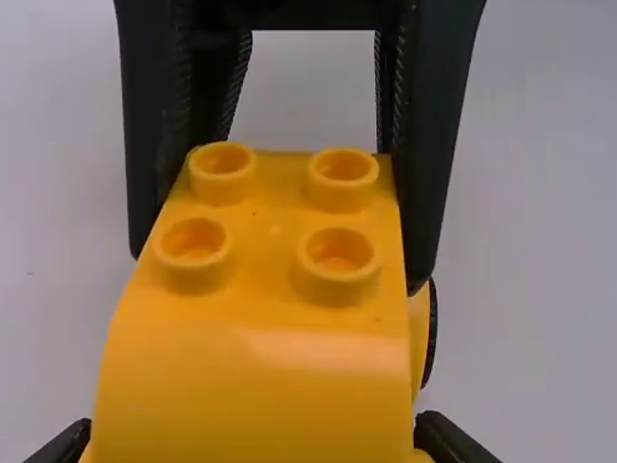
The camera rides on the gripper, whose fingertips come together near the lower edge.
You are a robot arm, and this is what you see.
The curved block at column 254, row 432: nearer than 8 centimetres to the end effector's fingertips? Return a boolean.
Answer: True
